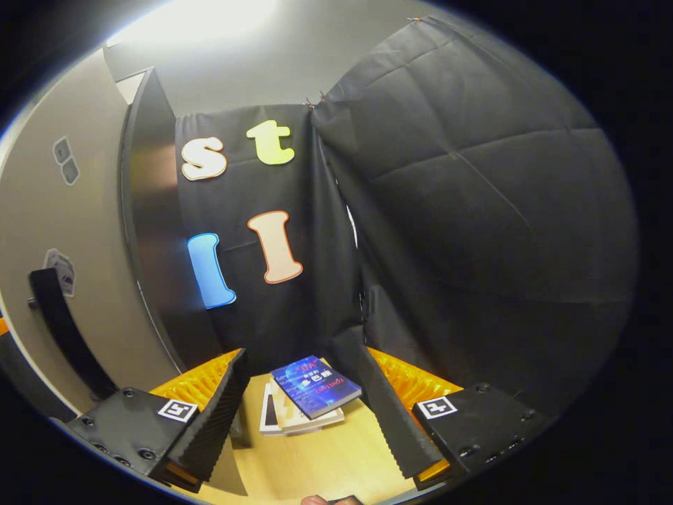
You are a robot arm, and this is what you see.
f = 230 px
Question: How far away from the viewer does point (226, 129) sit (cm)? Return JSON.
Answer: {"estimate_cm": 77.8}

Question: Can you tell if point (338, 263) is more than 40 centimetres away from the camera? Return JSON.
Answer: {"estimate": true}

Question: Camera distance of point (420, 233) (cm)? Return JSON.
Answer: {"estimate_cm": 60.8}

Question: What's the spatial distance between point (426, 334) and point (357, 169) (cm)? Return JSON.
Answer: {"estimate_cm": 69.7}

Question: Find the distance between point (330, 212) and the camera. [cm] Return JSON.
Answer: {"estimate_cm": 95.9}

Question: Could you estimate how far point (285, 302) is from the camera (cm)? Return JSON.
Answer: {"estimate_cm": 91.2}

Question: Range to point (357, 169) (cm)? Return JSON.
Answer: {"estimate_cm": 76.8}

